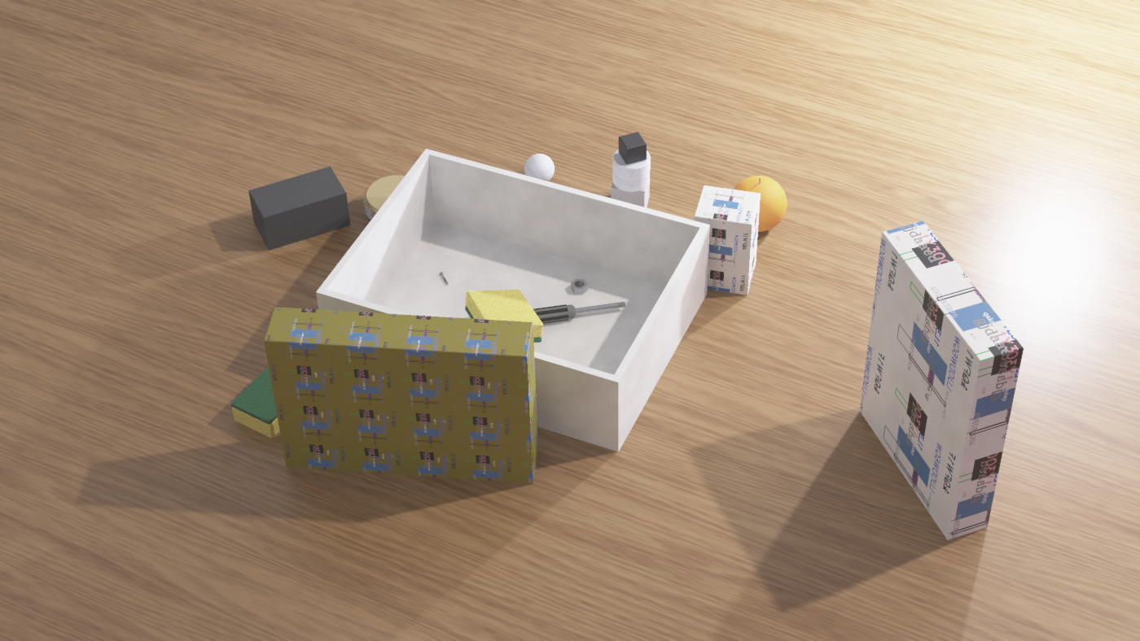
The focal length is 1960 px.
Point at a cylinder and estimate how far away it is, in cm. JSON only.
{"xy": [630, 174], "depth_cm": 260.6}
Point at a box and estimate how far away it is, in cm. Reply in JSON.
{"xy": [300, 207], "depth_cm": 260.0}
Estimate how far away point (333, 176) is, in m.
2.64
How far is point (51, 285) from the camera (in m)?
2.58
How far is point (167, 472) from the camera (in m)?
2.34
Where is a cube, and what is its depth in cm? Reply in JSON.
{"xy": [632, 148], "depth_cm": 258.7}
